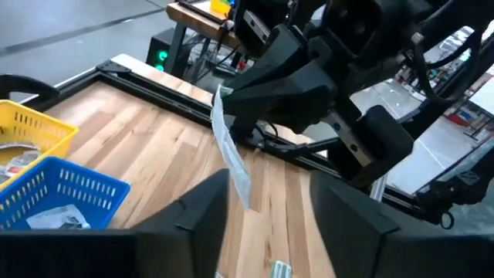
Question: To get to the blue bin at x=59, y=184, what vertical direction in the photo does the yellow bin at x=28, y=126 need to move in?
Answer: down

Question: Quick one: left or right to line the gripper up with the blue bin at x=59, y=184?
Answer: left

Question: The yellow bin at x=28, y=126 right or left of gripper?
Answer: left

